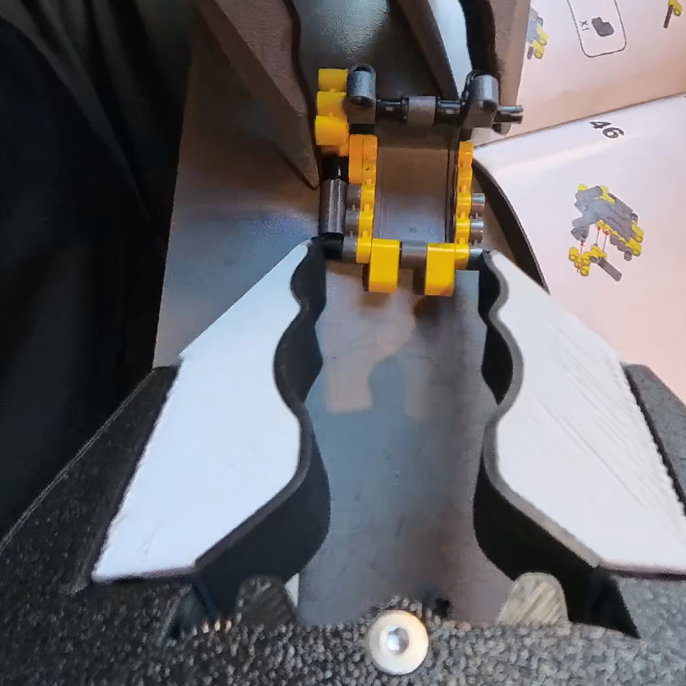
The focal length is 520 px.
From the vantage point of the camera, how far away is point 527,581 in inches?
2.39

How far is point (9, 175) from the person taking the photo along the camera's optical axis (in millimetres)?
138

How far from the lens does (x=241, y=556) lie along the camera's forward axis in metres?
0.07

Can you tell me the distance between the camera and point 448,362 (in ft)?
0.50

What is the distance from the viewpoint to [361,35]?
0.17m

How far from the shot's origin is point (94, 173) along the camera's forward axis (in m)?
0.17

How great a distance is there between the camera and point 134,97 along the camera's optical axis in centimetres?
22.7

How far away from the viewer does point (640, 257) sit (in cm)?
15.7

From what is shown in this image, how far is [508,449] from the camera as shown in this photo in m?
0.08

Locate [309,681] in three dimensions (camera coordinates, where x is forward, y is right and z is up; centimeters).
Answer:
(5.2, -0.2, -3.1)
